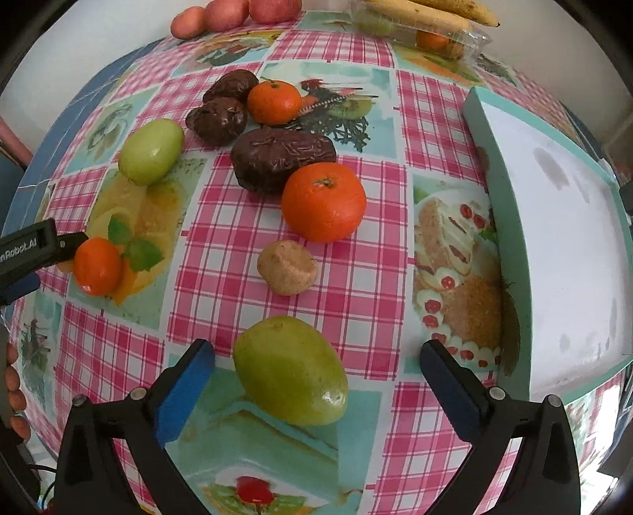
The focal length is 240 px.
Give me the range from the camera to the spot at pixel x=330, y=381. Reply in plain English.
From where the picture was taken, the spot at pixel x=330, y=381 is about 3.2 in away.

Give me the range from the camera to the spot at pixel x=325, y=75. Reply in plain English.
From where the picture was taken, the spot at pixel x=325, y=75 is about 6.2 in away.

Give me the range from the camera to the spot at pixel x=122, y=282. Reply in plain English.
From where the picture was taken, the spot at pixel x=122, y=282 is about 4.7 in away.

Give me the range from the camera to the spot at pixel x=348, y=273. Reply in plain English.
From where the picture was taken, the spot at pixel x=348, y=273 is about 4.7 in away.

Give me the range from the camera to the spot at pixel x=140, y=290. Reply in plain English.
From where the picture was taken, the spot at pixel x=140, y=290 is about 4.6 in away.

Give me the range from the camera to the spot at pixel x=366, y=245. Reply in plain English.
From where the picture was taken, the spot at pixel x=366, y=245 is about 4.8 in away.

